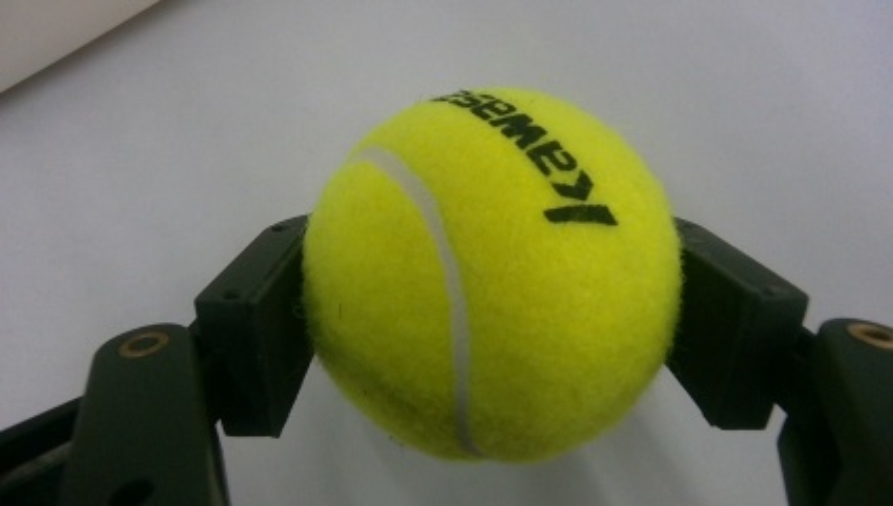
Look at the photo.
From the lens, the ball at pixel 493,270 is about 6.4 centimetres away.
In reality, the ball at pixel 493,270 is 6.5 centimetres wide.
